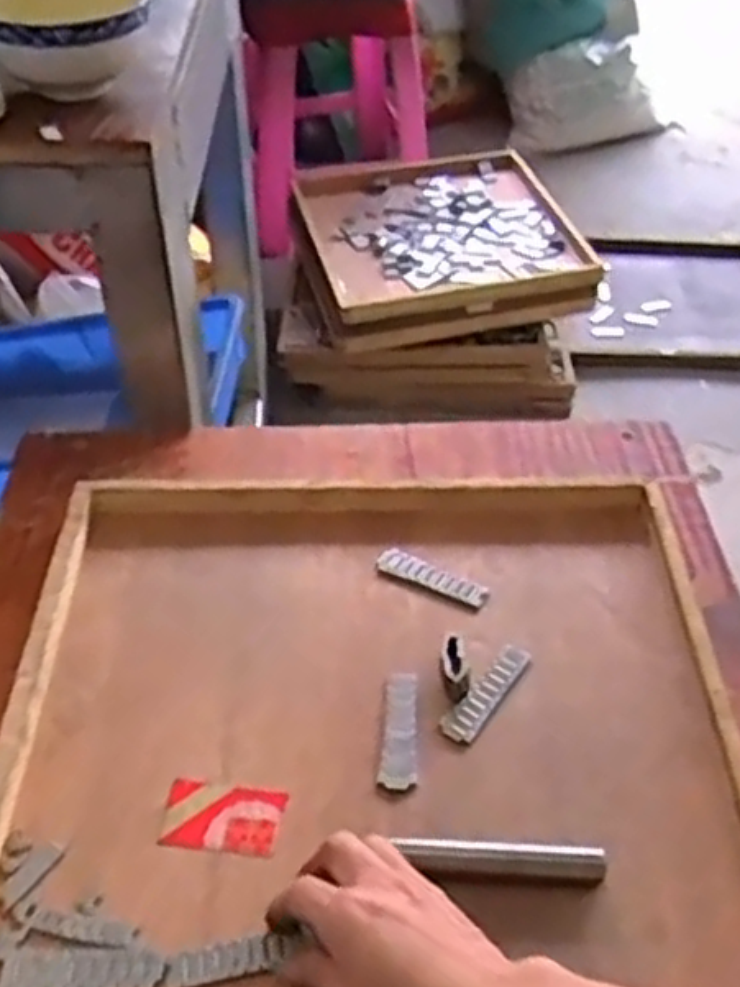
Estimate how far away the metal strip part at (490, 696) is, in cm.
61.8
